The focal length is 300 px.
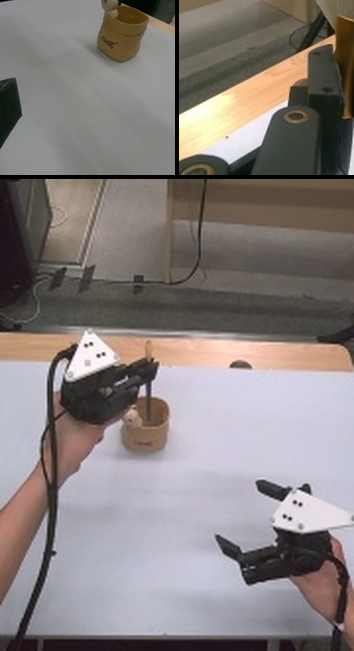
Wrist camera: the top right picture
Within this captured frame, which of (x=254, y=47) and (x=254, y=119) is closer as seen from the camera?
(x=254, y=119)

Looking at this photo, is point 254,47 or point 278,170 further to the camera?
point 254,47

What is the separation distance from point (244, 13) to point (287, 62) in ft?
5.88

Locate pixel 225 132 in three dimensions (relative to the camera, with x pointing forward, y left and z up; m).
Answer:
(0.411, 0.052, -0.059)

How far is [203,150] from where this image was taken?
39.3cm

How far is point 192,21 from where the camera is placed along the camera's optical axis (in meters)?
2.21

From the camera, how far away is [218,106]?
1.488ft

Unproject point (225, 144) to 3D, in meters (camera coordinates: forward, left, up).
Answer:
(0.372, 0.047, -0.066)

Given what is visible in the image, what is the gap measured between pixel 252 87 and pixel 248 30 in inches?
61.88

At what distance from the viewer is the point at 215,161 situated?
0.07 meters

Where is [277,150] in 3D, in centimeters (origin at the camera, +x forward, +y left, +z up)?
(6.4, -0.3, -1.3)

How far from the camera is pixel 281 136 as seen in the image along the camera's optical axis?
0.224 ft

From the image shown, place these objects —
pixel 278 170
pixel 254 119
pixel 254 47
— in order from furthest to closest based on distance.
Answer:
1. pixel 254 47
2. pixel 254 119
3. pixel 278 170

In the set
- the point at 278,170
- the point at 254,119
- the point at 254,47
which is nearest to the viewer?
the point at 278,170

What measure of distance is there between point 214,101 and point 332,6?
0.38 m

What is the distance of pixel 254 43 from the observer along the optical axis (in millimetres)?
1885

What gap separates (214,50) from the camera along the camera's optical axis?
1.87 m

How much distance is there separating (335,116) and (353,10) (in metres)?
0.04

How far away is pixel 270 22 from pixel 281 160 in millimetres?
2056

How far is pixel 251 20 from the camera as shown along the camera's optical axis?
2.13 metres

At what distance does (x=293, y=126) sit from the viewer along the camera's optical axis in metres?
0.07

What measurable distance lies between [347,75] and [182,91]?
156.8 centimetres
